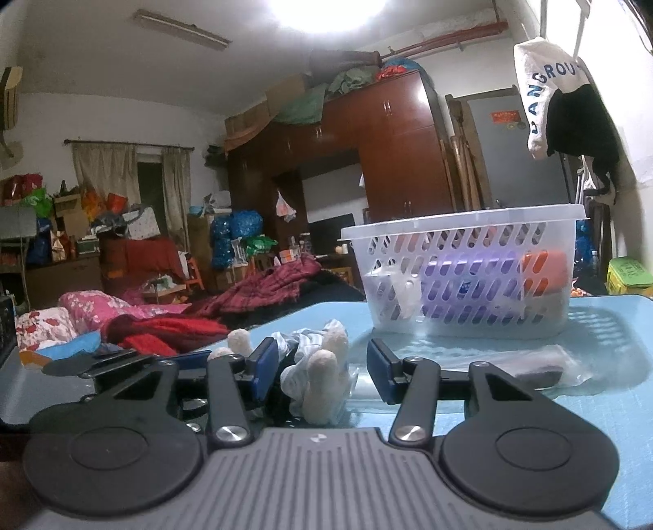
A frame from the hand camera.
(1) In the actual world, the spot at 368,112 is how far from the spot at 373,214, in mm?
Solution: Roughly 964 millimetres.
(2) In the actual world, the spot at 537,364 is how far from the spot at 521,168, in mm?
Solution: Roughly 2639 millimetres.
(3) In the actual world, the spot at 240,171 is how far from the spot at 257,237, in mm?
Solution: Roughly 979 millimetres.
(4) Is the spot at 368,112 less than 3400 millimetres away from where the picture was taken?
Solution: Yes.
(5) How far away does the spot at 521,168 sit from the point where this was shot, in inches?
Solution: Roughly 82.8 inches.
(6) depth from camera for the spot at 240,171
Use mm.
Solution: Roughly 3559 millimetres.
